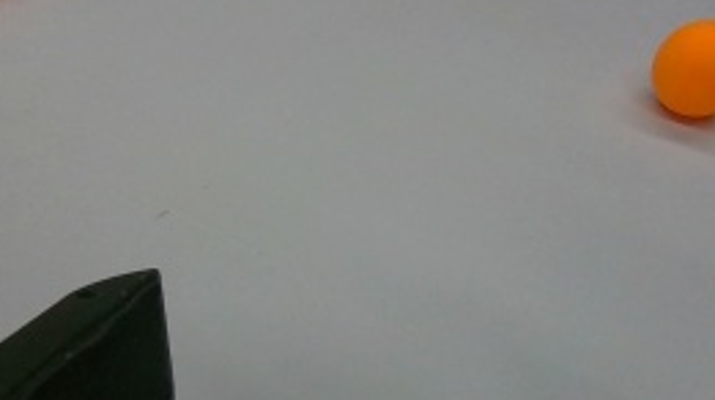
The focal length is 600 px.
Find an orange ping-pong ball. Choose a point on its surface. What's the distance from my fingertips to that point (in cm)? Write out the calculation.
Where the fingertips would meet: at (453, 299), depth ≈ 11.2 cm
Orange ping-pong ball: at (705, 58), depth ≈ 22.9 cm
Forward = object depth - fingertip depth = 22.9 - 11.2 = 11.7 cm
Right of the fingertips ≈ 10.7 cm
Down from the fingertips ≈ -8.5 cm
Distance = √(forward² + right² + down²) = √(11.7² + 10.7² + (-8.5)²) = 18.0 cm
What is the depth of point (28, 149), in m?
0.234
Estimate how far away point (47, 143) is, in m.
0.237
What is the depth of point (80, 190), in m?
0.219
